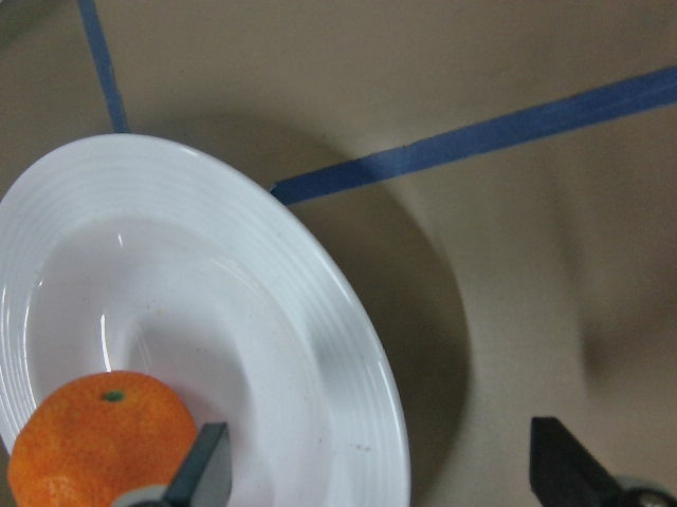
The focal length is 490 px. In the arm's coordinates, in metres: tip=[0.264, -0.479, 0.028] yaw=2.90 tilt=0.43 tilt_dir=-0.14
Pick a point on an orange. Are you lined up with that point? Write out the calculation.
Orange: at (111, 433)
Where the gripper would land: (376, 430)
Offset right in the image ≈ -0.098 m
Offset up in the image ≈ -0.010 m
Image right, in the arm's axes = (cos(yaw), sin(yaw)) = (cos(2.90), sin(2.90)) = (-0.971, 0.239)
Image up, in the arm's axes = (-sin(yaw), cos(yaw)) = (-0.239, -0.971)
Move = offset right × image right + offset up × image up = -0.098 × (-0.971, 0.239) + (-0.010) × (-0.239, -0.971) = (0.098, -0.014) m
Goal = tip + move = (0.264, -0.479) + (0.098, -0.014) = (0.362, -0.493) m
Distance to move = √(0.098² + (-0.014)²) = 0.099 m
Lined up (within 0.02 m)? 0.099 ≥ 0.02, so no
